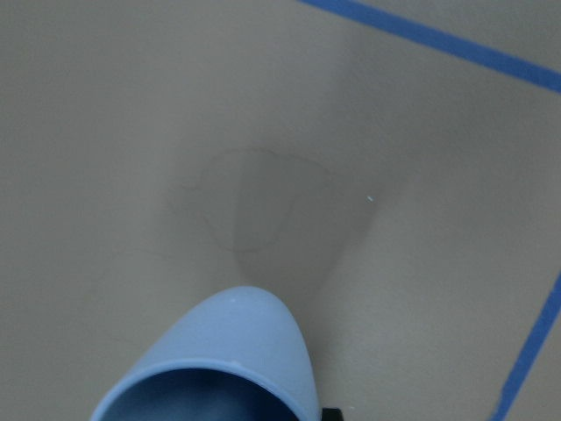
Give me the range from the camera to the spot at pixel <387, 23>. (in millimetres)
About 226 mm.
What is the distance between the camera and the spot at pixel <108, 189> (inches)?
The camera is 9.8 in from the spot at pixel <108, 189>.
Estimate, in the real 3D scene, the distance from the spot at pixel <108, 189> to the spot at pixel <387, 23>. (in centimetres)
Roughly 19.1 cm in a straight line.
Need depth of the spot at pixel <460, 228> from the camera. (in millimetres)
Around 235 mm.
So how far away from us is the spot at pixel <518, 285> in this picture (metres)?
0.236 m or so.
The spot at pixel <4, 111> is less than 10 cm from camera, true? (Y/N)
N
